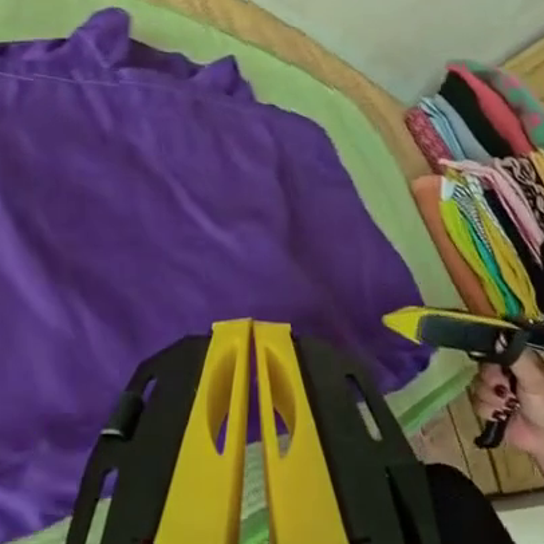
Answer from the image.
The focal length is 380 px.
Question: Give the range difference of point (464,52) relative to the purple jacket at (47,275).
Answer: 1492 mm.

Question: How far is point (513,64) to point (371,93)?
Answer: 1173 mm.

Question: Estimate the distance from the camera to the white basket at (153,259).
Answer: I can't tell, because I don't see any white basket.

Question: Next: point (205,225) or point (81,365), which is closer to the camera?
Answer: Point (81,365).

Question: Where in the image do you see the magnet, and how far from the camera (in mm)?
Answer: I don't see any magnet in this image.

